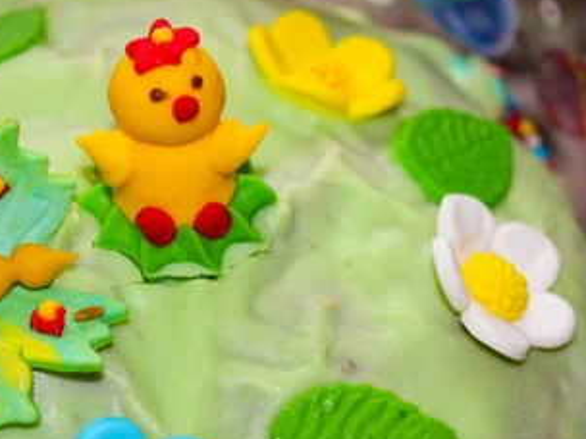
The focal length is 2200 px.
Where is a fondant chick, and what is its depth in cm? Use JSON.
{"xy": [170, 137], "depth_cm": 35.0}
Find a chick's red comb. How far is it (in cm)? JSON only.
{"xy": [160, 47], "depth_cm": 34.5}
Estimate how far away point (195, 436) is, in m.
0.359
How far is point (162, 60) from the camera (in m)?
0.345
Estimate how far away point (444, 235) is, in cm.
37.7
